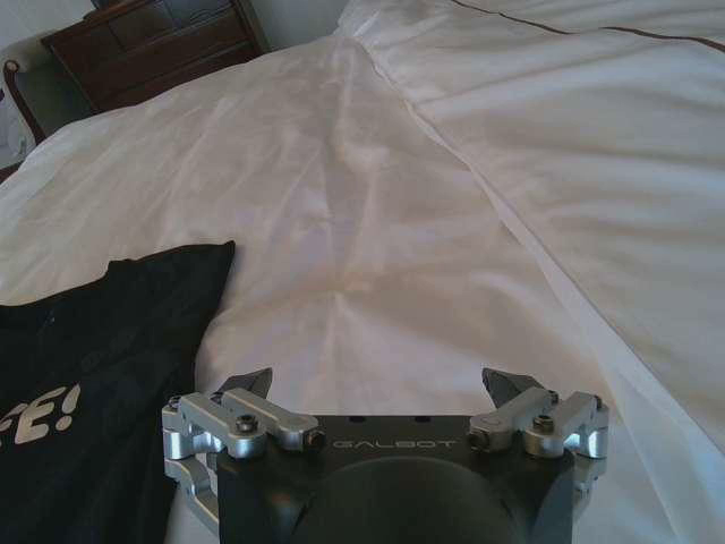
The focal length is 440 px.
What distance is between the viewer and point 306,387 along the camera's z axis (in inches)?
12.85

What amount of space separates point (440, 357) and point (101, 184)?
82.0 cm

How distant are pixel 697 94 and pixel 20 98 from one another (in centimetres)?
316.5

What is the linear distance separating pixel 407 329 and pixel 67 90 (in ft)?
11.071

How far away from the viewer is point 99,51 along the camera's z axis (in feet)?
8.529

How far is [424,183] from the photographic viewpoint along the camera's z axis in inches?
19.25

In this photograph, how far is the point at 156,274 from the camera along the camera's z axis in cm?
53.2

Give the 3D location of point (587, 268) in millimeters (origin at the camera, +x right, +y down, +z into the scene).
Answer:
(138, -5, 265)

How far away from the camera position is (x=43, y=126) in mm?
2610

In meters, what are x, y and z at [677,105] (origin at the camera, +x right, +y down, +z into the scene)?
(0.221, -0.117, 0.303)

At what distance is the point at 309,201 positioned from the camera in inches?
21.67

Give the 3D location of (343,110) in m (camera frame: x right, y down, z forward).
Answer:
(-0.023, -0.272, 0.730)

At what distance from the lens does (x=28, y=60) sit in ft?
8.022

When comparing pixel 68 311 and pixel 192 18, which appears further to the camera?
pixel 192 18

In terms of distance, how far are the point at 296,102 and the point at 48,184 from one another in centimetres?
59.2

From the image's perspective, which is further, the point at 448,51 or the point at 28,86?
the point at 28,86

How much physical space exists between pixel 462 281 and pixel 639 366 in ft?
0.511

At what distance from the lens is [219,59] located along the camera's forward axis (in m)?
2.698

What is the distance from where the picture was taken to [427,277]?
1.250 feet

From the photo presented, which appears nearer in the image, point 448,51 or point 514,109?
point 514,109

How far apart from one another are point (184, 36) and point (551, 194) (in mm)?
2903

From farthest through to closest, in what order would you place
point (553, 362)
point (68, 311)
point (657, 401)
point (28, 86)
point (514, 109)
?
point (28, 86) → point (68, 311) → point (514, 109) → point (553, 362) → point (657, 401)

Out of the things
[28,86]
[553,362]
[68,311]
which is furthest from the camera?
[28,86]
